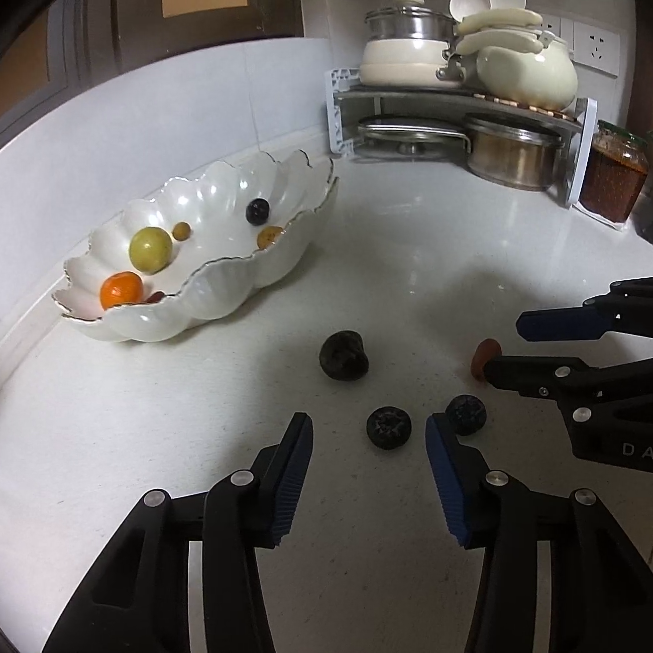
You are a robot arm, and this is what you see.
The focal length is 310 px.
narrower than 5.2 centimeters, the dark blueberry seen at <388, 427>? Yep
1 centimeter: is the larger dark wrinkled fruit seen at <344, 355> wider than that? Yep
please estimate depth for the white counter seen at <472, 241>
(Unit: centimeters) About 27.6 centimeters
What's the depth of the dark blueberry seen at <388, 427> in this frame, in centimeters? About 14.5 centimeters
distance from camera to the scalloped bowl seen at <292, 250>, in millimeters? About 193 millimeters
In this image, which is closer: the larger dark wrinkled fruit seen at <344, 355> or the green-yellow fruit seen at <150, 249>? The larger dark wrinkled fruit
